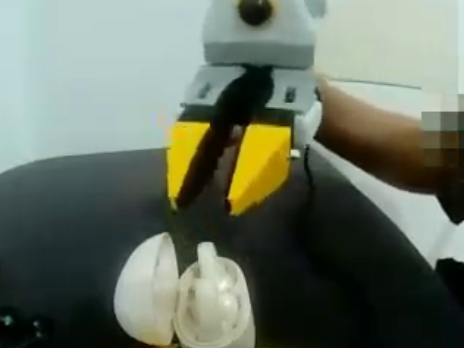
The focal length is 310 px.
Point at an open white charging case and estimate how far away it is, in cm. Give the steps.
Location: (188, 309)
Edge pixels: (175, 337), (215, 249)
Apparent size = √((215 − 175)² + (337 − 249)²) = 97 px
Actual size ≈ 3.3 cm
Distance from the camera = focal length × actual size ÷ apparent size = 310 × 3.3 ÷ 97 = 10.5 cm
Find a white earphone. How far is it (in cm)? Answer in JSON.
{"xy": [210, 269], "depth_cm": 10.0}
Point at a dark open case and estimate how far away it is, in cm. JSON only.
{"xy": [11, 331], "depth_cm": 13.1}
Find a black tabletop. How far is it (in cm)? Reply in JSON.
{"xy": [63, 226], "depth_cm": 27.2}
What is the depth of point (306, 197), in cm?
31.9
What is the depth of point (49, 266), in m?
0.202
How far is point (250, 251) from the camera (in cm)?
21.6
